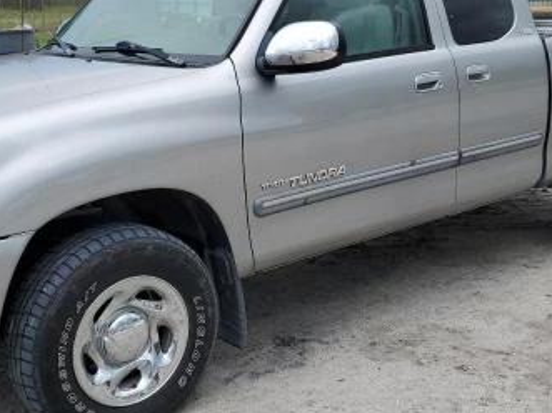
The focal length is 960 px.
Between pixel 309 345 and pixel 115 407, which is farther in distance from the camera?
pixel 309 345

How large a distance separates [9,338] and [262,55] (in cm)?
146

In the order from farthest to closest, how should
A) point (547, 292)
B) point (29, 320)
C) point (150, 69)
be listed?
1. point (547, 292)
2. point (150, 69)
3. point (29, 320)

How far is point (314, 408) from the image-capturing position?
376 centimetres

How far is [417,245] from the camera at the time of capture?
5.95m

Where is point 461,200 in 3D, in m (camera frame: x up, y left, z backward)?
(0.03, -0.91, -4.73)

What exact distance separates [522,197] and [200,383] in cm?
394

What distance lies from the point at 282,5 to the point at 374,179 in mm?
859

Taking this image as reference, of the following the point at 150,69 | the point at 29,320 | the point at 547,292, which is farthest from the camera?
the point at 547,292

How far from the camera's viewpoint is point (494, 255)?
5.73 meters

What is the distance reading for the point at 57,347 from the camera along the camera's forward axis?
3231 millimetres

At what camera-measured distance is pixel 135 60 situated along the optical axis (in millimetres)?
3927

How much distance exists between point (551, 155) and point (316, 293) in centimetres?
147

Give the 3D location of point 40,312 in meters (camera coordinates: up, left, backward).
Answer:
(-0.35, 0.78, -3.18)

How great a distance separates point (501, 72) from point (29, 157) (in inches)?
101

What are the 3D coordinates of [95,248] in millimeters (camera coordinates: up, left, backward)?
(-147, 623, -3300)

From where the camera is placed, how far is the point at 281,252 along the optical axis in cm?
395

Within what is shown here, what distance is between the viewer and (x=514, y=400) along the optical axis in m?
3.79

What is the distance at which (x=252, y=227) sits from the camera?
381 centimetres

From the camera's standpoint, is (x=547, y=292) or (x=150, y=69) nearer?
(x=150, y=69)

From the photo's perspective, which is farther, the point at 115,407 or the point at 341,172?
the point at 341,172

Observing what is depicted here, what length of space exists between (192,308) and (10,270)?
2.43ft

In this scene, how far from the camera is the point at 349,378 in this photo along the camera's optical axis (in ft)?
13.2
